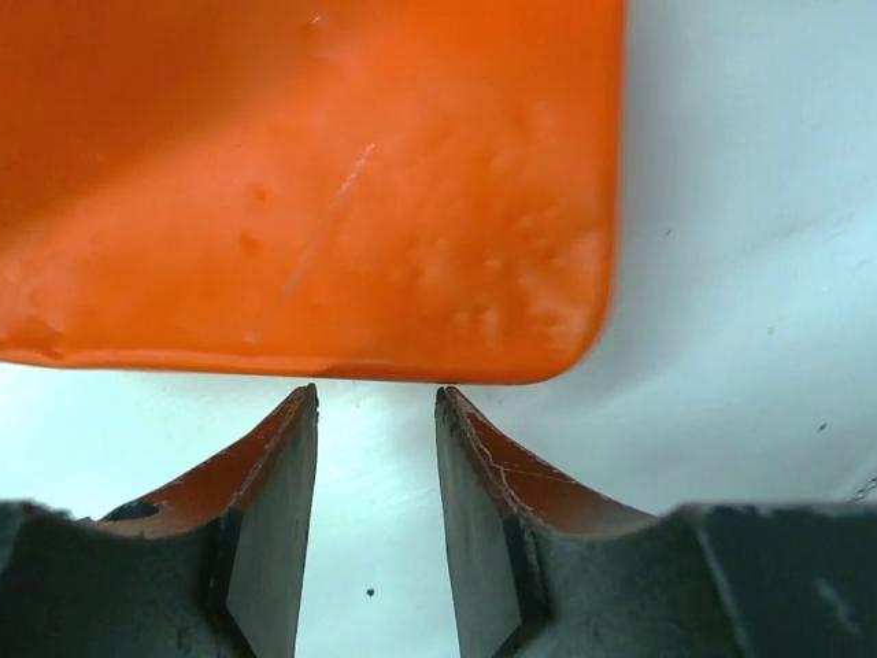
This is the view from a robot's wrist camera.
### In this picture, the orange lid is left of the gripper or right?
Going by the photo, left.

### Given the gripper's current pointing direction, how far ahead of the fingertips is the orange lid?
Roughly 47 millimetres.

